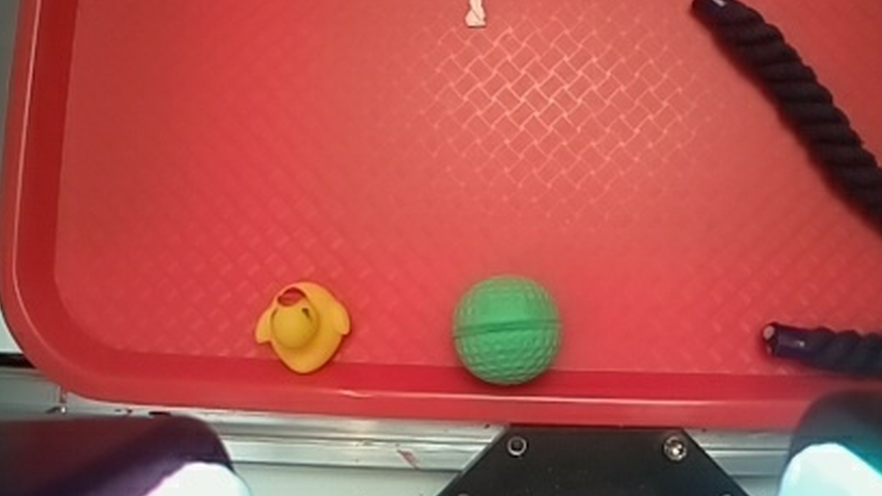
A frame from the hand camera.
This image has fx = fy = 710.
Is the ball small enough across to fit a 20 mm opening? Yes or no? No.
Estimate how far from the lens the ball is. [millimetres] 261
